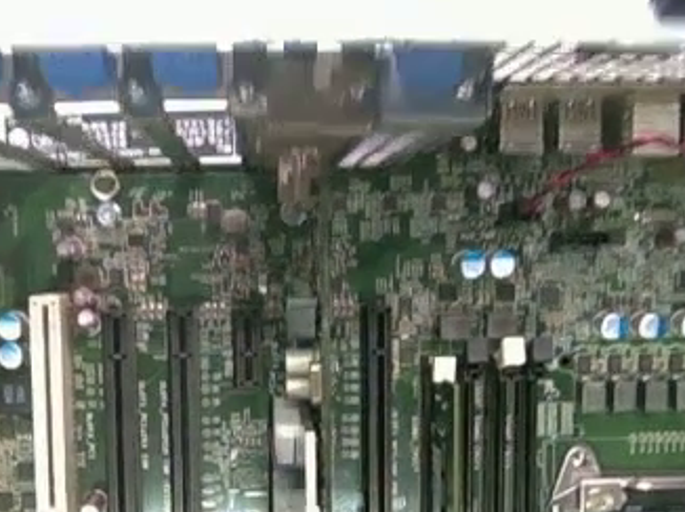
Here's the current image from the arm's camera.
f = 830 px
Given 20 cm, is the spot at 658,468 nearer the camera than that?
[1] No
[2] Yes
1

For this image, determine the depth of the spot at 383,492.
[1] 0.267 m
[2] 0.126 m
1

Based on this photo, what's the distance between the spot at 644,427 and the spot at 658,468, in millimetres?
15 mm

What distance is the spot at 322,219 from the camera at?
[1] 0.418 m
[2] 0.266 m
2

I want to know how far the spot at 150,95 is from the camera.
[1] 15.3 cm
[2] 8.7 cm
1

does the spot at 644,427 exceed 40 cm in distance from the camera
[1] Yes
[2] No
2

